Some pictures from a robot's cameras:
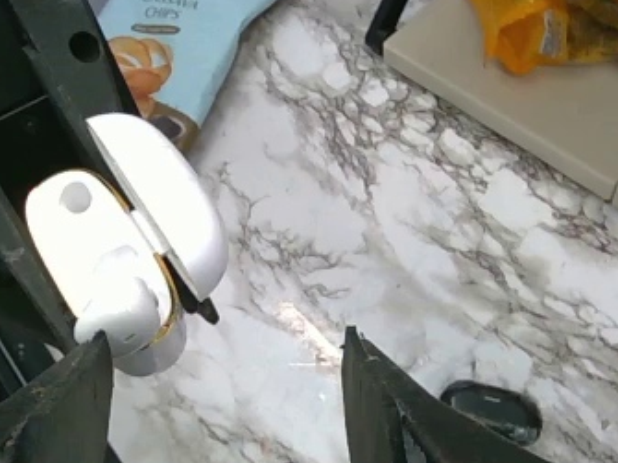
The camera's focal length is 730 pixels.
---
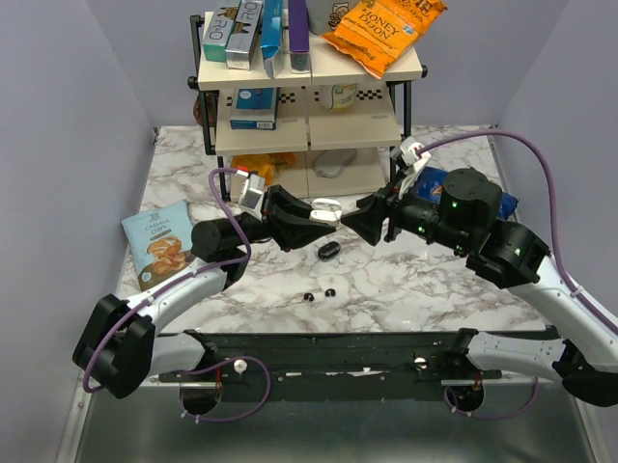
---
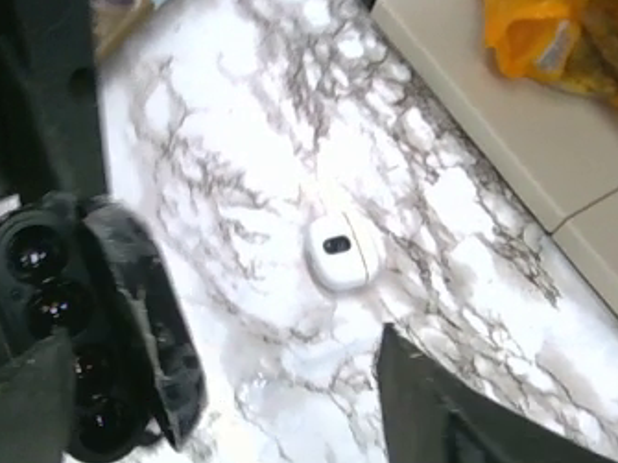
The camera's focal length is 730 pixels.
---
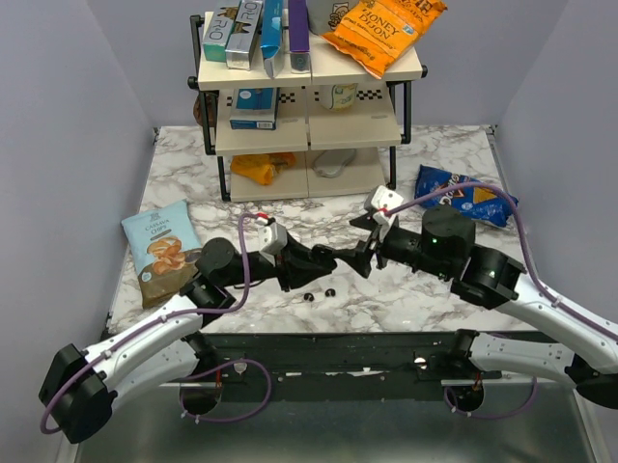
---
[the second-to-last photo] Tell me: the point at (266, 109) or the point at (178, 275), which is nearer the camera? the point at (178, 275)
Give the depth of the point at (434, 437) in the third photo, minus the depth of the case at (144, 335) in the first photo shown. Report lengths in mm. -48 millimeters
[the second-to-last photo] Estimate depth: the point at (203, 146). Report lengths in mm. around 532 millimeters
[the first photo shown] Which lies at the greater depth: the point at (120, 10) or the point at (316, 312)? the point at (120, 10)
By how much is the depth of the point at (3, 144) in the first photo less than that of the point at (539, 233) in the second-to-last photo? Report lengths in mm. 329 millimeters
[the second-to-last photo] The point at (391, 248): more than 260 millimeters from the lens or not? yep
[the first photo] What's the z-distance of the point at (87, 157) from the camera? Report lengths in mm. around 191 millimeters
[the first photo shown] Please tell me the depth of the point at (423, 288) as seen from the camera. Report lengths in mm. around 558 millimeters
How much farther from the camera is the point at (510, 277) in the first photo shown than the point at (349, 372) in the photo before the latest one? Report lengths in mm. 80 millimeters
